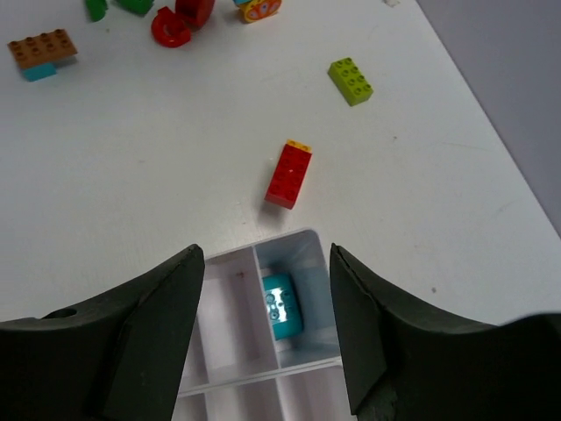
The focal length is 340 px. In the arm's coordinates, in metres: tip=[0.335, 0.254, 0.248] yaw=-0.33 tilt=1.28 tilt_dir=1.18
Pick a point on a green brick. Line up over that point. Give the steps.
Green brick: pixel (347, 78)
Going straight down, the gripper lands at: (230, 313)
Error right in the picture ≈ 0.137 m
Error up in the picture ≈ 0.310 m
Picture right, in the arm's axes = (cos(yaw), sin(yaw)) = (cos(-0.33), sin(-0.33)) = (0.946, -0.324)
Picture up, in the arm's axes = (-sin(yaw), cos(yaw)) = (0.324, 0.946)
Move = error right × picture right + error up × picture up = 0.137 × (0.946, -0.324) + 0.310 × (0.324, 0.946) = (0.230, 0.249) m
Target = tip + move = (0.335, 0.254) + (0.230, 0.249) = (0.565, 0.503) m
Distance to move = √(0.230² + 0.249²) = 0.339 m
Lined up already (within 0.02 m)? 0.339 ≥ 0.02, so no
